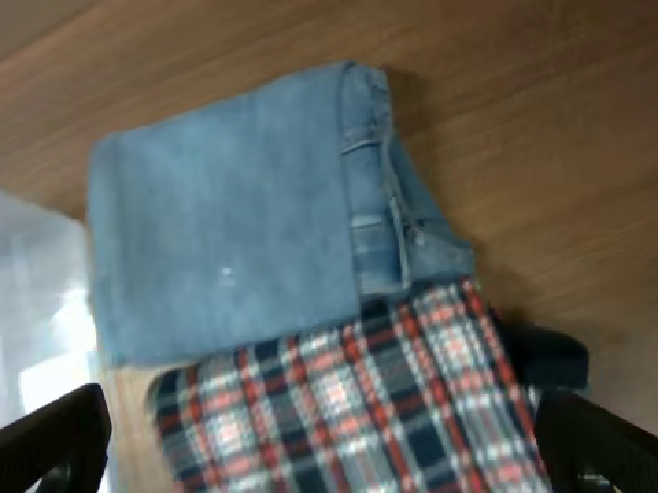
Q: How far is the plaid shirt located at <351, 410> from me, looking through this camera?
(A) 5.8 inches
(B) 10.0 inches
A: (B) 10.0 inches
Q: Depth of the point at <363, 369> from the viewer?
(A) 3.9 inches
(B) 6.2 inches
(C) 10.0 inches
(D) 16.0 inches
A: (C) 10.0 inches
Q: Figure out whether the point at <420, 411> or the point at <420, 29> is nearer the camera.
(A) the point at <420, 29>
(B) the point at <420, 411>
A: (B) the point at <420, 411>
